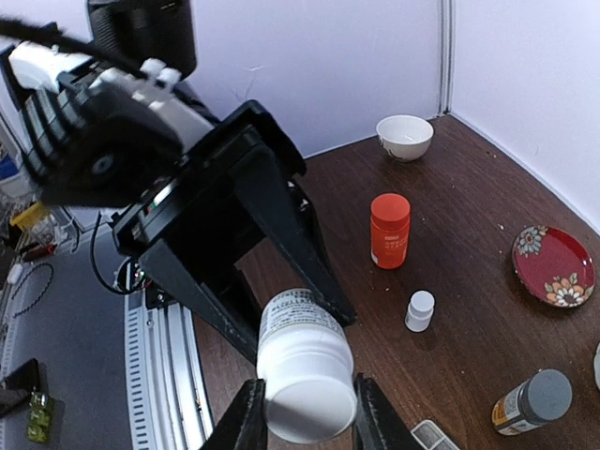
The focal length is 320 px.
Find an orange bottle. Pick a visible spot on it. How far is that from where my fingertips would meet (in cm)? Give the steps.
Where the fingertips would meet: at (309, 392), depth: about 9.2 cm
Orange bottle: at (391, 230), depth: about 39.9 cm
Forward = object depth - fingertip depth = 39.9 - 9.2 = 30.7 cm
Right of the fingertips: about 11.0 cm
Down from the fingertips: about -4.5 cm
Total distance = sqrt(forward^2 + right^2 + down^2) = sqrt(30.7^2 + 11.0^2 + (-4.5)^2) = 32.9 cm
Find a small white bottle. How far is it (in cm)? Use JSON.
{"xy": [421, 310], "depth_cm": 34.8}
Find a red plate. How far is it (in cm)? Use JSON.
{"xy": [553, 265], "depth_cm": 39.3}
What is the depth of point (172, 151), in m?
0.097
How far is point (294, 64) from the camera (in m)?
0.603
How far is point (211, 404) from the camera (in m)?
0.359
